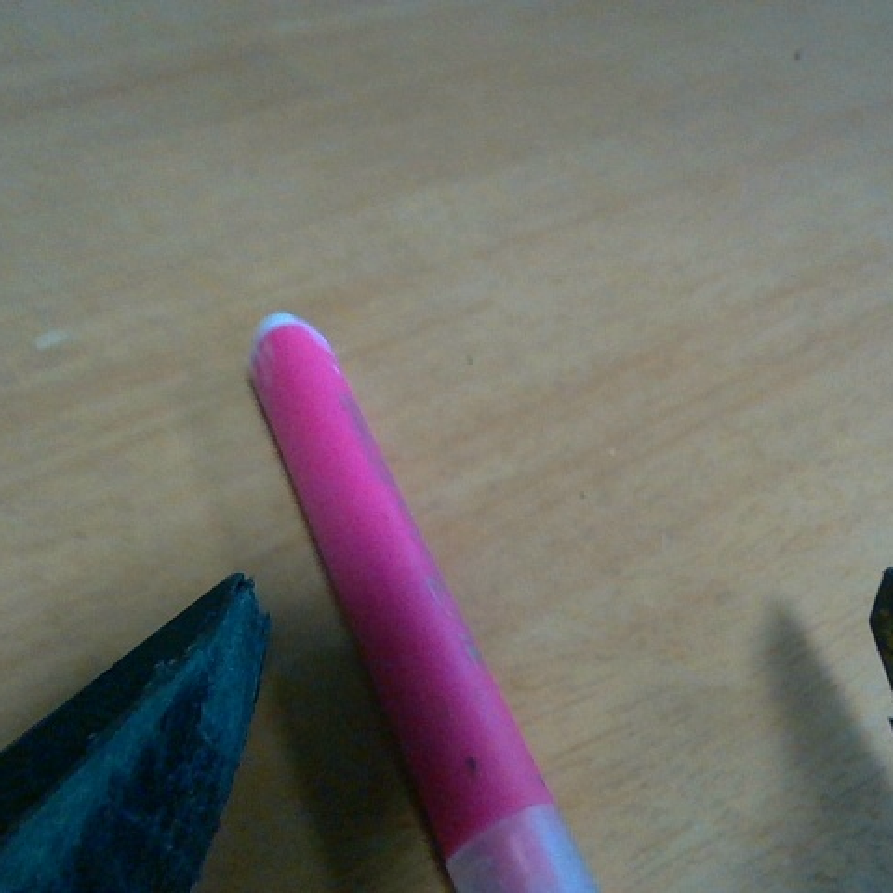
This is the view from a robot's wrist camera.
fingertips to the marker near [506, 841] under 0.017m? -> Nope.
